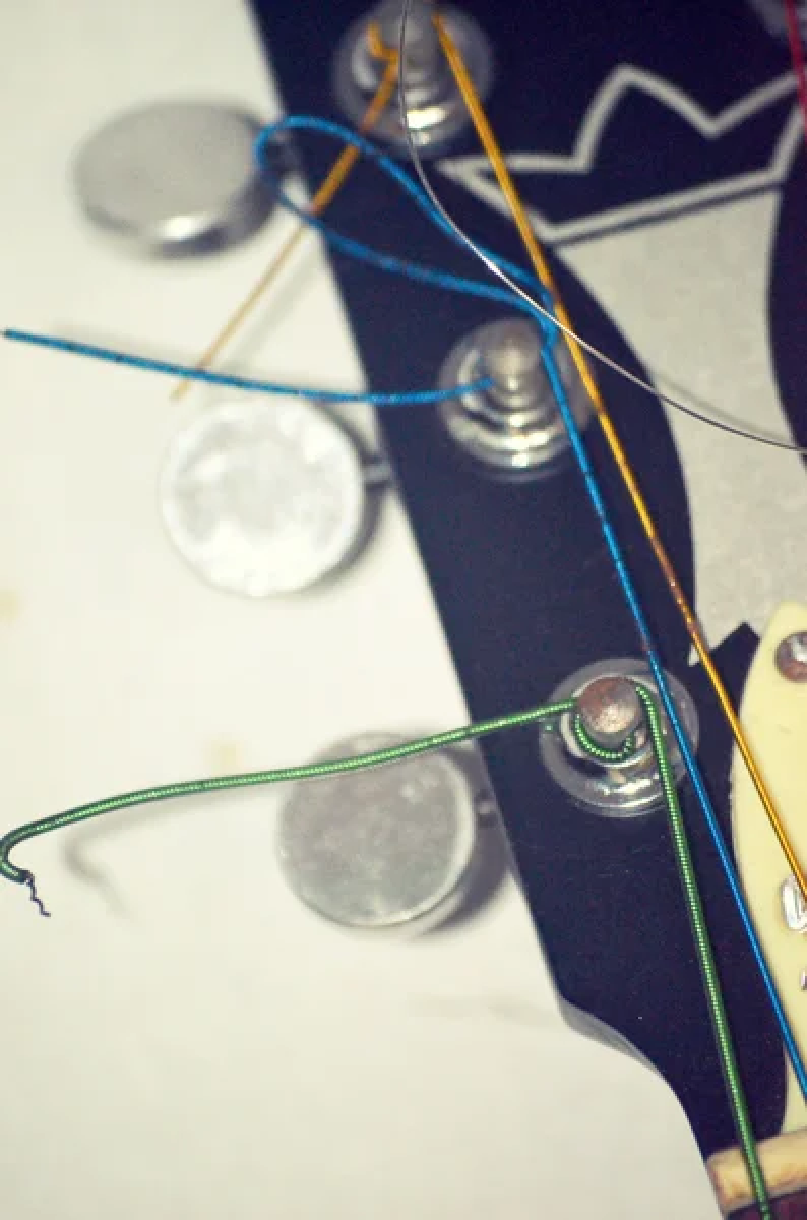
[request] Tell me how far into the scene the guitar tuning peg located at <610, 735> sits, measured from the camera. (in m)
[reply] The depth is 0.205 meters.
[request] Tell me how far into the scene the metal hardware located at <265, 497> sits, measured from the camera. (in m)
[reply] The depth is 0.243 meters.
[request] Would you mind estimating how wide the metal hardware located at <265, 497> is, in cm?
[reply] About 2.3 centimeters across.
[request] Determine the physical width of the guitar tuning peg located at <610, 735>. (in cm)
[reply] Somewhere near 1.6 centimeters.
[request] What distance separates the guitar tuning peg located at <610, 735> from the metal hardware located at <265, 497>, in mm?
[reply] Close to 58 millimeters.
